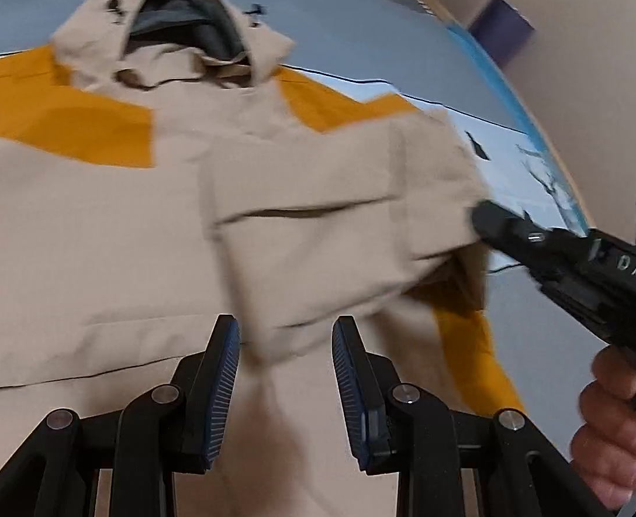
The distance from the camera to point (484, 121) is 700 mm.
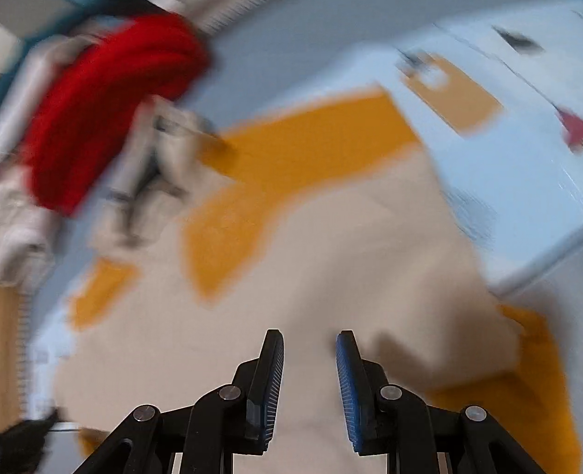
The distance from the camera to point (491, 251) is 159 mm.
